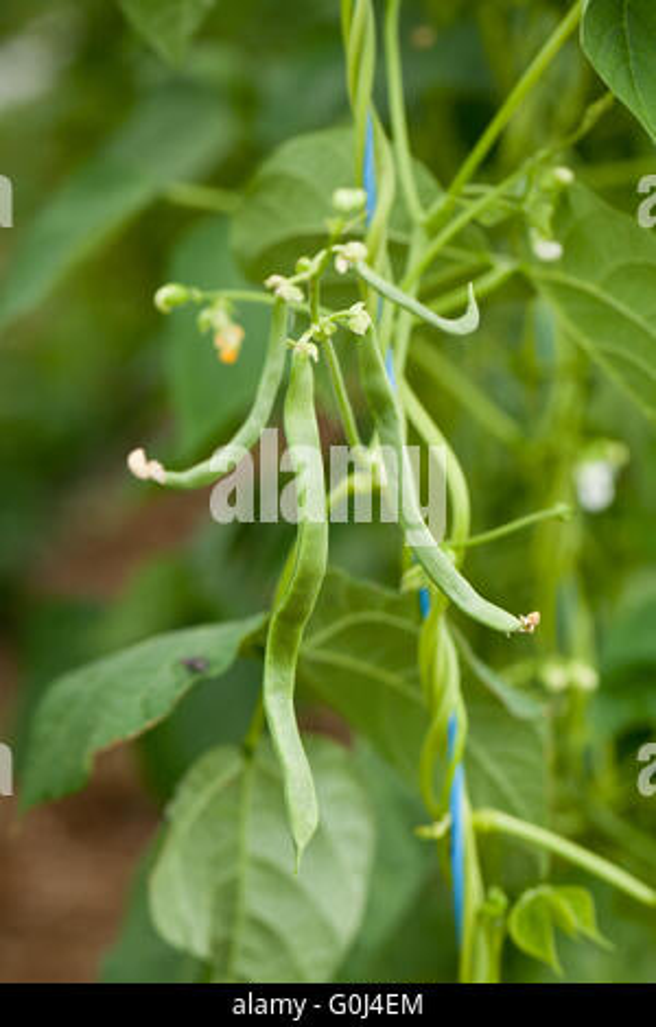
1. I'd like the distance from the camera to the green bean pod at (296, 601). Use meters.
About 0.494 meters
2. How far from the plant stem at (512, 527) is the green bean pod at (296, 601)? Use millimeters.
About 69 millimeters
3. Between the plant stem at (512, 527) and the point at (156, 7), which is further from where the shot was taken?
The point at (156, 7)
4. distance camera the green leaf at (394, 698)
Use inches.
About 25.0 inches
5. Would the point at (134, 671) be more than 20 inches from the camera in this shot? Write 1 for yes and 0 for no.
1
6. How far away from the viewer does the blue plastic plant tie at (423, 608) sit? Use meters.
About 0.576 meters
